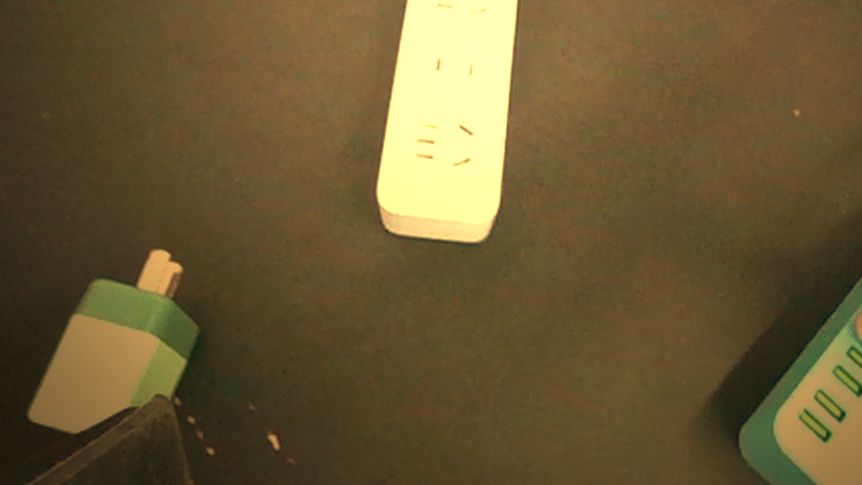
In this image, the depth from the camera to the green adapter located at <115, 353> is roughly 23.4 centimeters.
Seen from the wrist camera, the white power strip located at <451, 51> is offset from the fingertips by 4.0 centimeters left.
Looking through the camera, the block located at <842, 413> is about 27.1 centimeters away.
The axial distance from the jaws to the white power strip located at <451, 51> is 23.4 centimeters.
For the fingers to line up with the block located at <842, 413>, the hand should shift 10.1 centimeters right.
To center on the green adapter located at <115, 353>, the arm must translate left.
